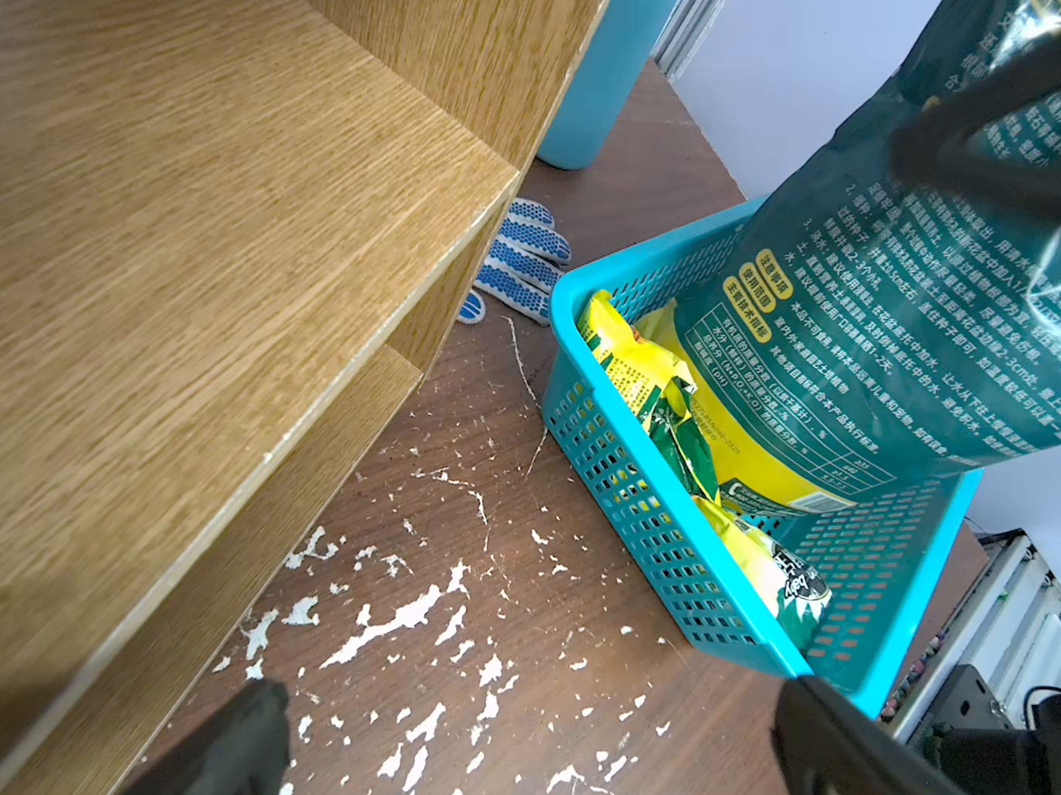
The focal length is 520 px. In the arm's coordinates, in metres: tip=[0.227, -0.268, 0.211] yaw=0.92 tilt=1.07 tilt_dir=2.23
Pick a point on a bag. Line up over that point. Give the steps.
Bag: at (910, 336)
Spot straight below the gripper: (348, 730)
Gap right in the image ≈ 0.217 m
Gap up in the image ≈ 0.158 m
Image right, in the arm's axes = (cos(yaw), sin(yaw)) = (cos(0.92), sin(0.92)) = (0.606, 0.796)
Image up, in the arm's axes = (-sin(yaw), cos(yaw)) = (-0.796, 0.606)
Move = gap right * image right + gap up * image up = 0.217 * (0.606, 0.796) + 0.158 * (-0.796, 0.606) = (0.006, 0.268) m
New position = tip + move = (0.227, -0.268) + (0.006, 0.268) = (0.233, 0.000) m
Length of the move = sqrt(0.006^2 + 0.268^2) = 0.268 m
Lined up already (within 0.02 m)? 0.268 >= 0.02, so no
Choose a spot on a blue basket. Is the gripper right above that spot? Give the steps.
Blue basket: at (879, 547)
Spot straight below the gripper: (348, 730)
Gap right in the image ≈ 0.323 m
Gap up in the image ≈ 0.101 m
Image right, in the arm's axes = (cos(yaw), sin(yaw)) = (cos(0.92), sin(0.92)) = (0.606, 0.796)
Image up, in the arm's axes = (-sin(yaw), cos(yaw)) = (-0.796, 0.606)
Move = gap right * image right + gap up * image up = 0.323 * (0.606, 0.796) + 0.101 * (-0.796, 0.606) = (0.115, 0.318) m
New position = tip + move = (0.227, -0.268) + (0.115, 0.318) = (0.342, 0.050) m
Length of the move = sqrt(0.115^2 + 0.318^2) = 0.338 m
Lined up (within 0.02 m)? 0.338 >= 0.02, so no
